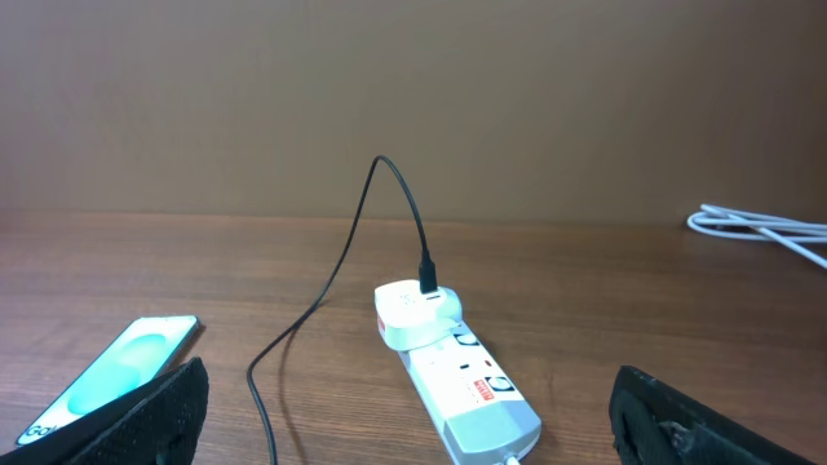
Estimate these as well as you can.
Input: how far from the phone are the gripper tips right now
(Unit: cm)
Output: 37.5 centimetres.
